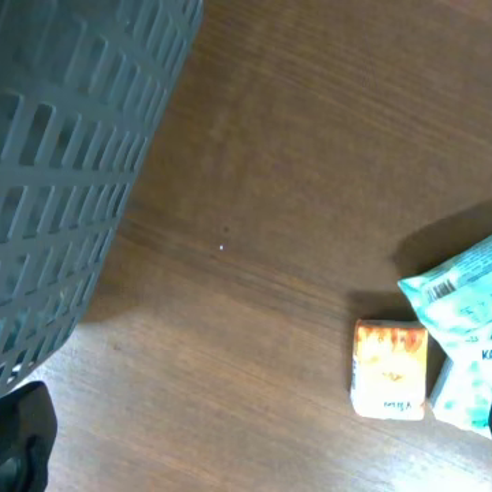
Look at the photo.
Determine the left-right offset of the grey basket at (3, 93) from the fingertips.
left 4 inches
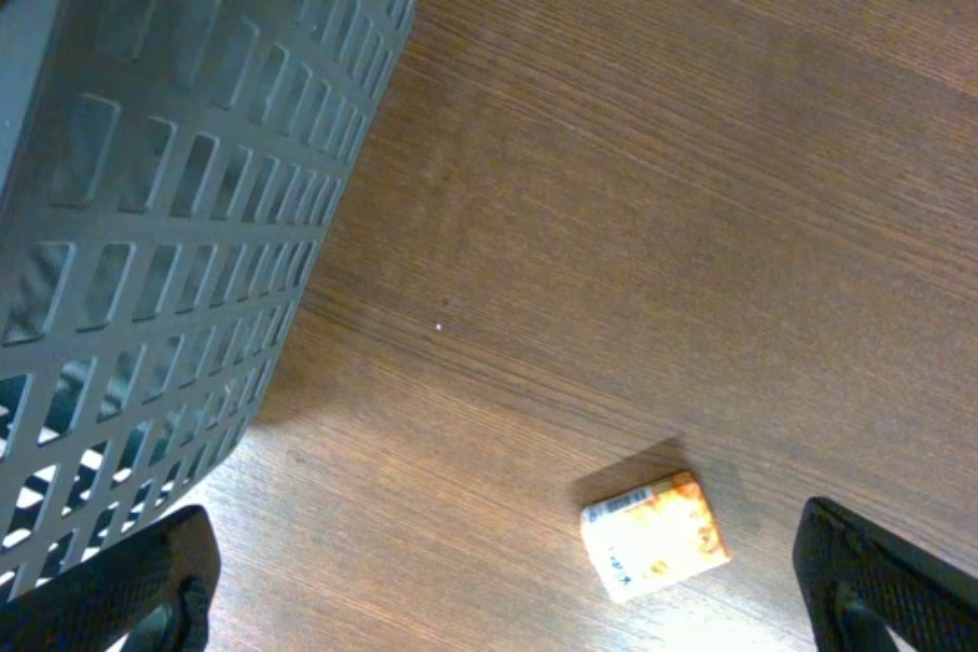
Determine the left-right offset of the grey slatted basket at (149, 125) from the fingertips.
left 4 inches
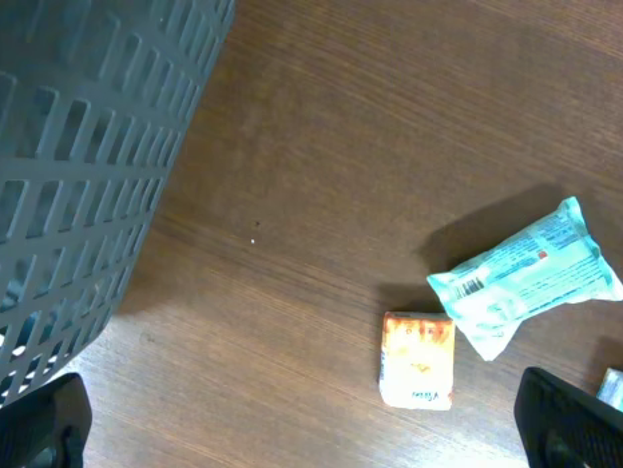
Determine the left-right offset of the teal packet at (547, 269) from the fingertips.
right 7 inches
